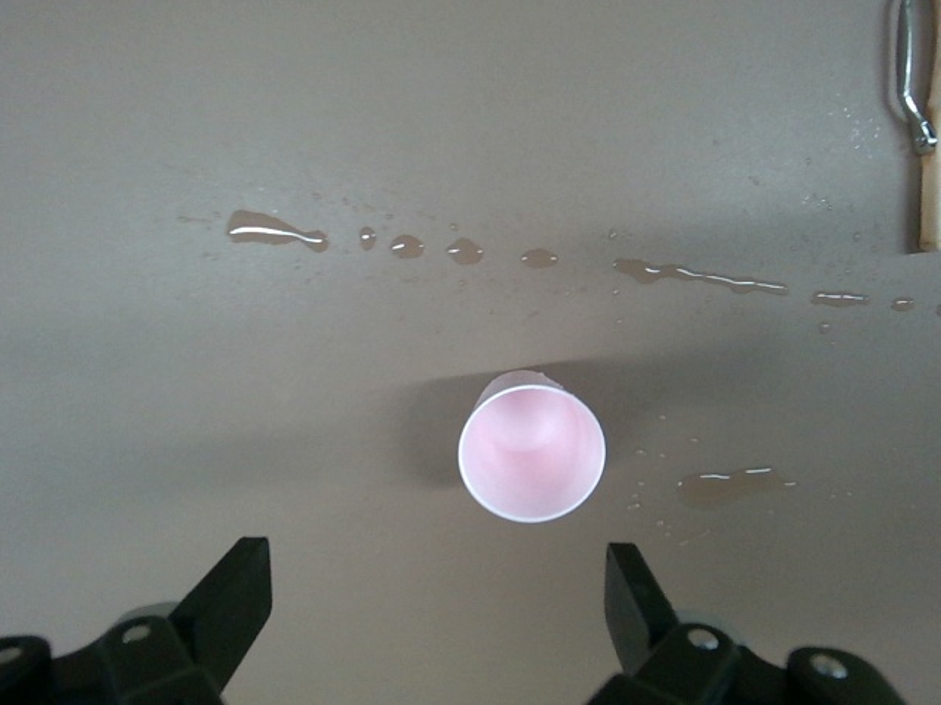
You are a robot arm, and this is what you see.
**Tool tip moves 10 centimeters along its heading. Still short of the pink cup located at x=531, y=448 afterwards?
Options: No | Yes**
Yes

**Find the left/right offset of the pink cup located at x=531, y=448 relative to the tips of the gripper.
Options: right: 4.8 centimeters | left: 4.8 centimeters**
right: 4.8 centimeters

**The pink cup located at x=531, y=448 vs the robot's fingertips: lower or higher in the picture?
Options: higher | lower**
higher

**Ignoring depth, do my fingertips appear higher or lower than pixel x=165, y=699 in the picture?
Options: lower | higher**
higher

